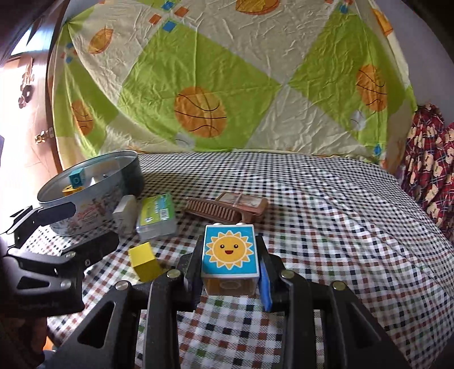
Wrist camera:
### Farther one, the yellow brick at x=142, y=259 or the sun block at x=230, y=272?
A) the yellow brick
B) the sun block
A

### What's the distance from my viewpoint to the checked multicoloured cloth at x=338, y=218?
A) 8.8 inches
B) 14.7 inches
A

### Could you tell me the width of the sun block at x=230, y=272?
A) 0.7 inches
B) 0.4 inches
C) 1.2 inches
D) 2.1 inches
C

